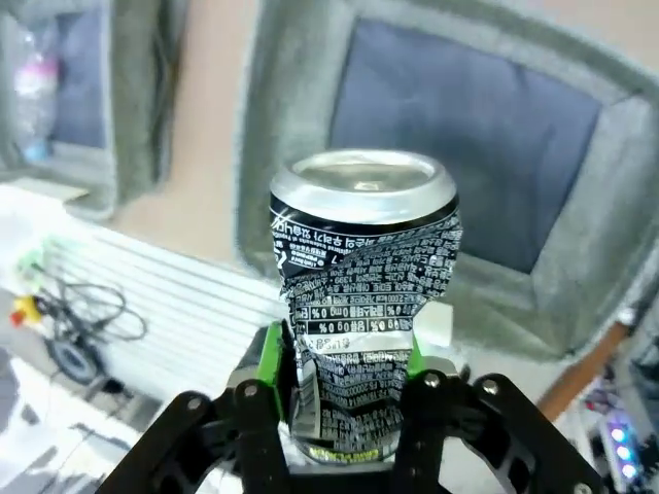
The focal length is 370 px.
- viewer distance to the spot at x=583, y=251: 26.3cm.
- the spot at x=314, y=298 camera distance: 11.4cm.
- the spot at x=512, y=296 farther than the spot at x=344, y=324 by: 19.3cm.
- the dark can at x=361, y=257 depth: 11.0cm.
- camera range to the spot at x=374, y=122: 28.0cm.
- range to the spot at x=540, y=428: 8.1cm.
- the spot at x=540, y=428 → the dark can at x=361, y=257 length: 7.1cm.
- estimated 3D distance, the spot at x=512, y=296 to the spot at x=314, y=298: 25.7cm.
